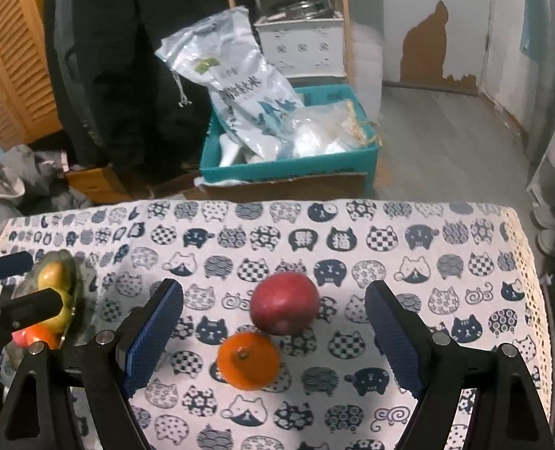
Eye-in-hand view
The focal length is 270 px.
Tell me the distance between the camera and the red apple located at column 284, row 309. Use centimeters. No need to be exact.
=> 26 centimeters
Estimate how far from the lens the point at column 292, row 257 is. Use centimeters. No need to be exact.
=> 34 centimeters
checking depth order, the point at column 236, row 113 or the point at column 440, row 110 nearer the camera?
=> the point at column 236, row 113
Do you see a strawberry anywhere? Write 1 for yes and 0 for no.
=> 0
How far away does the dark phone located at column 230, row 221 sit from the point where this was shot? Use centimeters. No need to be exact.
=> not in view
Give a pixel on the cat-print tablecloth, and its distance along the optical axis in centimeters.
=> column 329, row 409, 23 centimeters
